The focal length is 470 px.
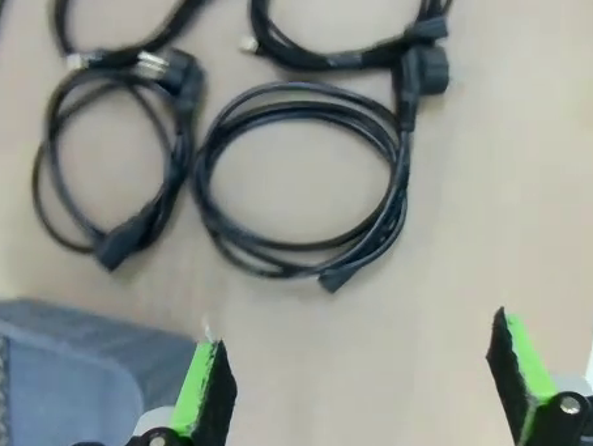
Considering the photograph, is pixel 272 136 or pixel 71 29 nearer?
pixel 272 136

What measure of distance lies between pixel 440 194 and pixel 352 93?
10.0 cm

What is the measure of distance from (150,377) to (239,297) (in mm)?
111

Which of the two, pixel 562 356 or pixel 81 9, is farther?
pixel 81 9

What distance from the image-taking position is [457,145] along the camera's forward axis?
339mm

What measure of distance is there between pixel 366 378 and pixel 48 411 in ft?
0.96

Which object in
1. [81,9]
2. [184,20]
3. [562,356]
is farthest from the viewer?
[81,9]

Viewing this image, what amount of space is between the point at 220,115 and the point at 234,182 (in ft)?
0.17

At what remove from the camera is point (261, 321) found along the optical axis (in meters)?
0.35

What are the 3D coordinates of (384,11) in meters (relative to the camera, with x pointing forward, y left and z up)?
(0.352, -0.071, 0.170)

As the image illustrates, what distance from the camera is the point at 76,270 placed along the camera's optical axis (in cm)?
38.3

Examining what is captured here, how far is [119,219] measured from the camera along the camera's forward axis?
1.238ft

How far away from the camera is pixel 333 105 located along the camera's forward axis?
347 mm

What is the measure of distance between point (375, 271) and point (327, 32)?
0.19 m

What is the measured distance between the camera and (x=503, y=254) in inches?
13.00

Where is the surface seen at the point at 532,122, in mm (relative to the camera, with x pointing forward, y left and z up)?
(331, -182, 78)

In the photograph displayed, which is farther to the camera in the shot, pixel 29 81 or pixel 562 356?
pixel 29 81

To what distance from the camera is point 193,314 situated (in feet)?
1.19

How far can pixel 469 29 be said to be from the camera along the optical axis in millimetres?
341

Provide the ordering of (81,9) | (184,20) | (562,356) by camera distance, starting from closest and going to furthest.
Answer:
(562,356) < (184,20) < (81,9)

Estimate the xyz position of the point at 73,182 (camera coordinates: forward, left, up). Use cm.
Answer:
(38.6, 19.6, 3.6)

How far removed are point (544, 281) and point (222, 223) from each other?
0.25 metres

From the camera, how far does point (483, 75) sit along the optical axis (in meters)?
0.34
